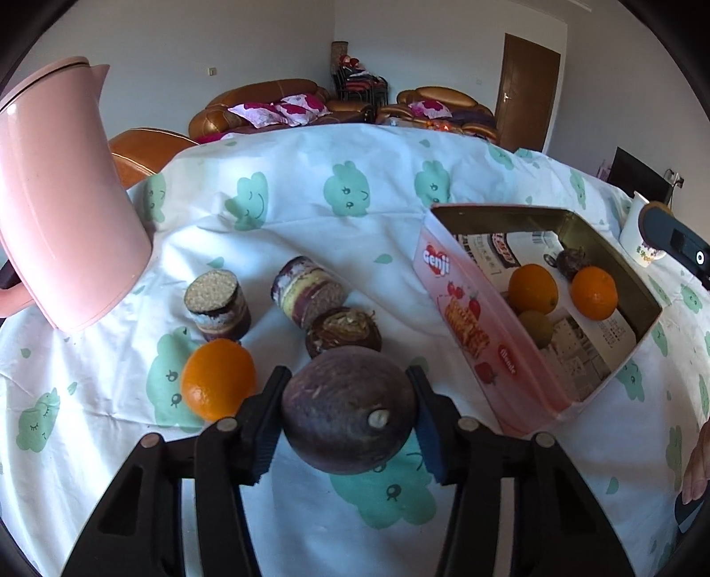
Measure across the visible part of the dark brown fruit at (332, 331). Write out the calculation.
True span: about 3.6 cm
Edge pixels: (306, 334), (377, 327)
Span in the image = sqrt((377 - 306)^2 + (334 - 327)^2) = 71 px
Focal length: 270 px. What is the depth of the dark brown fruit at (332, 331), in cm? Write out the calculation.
Depth = focal length * true span / span in the image = 270 * 3.6 / 71 = 13.7 cm
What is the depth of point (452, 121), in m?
2.64
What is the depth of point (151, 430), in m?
0.10
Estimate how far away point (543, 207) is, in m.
0.20
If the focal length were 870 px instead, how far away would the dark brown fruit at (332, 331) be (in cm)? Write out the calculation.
Depth = focal length * true span / span in the image = 870 * 3.6 / 71 = 44.1 cm
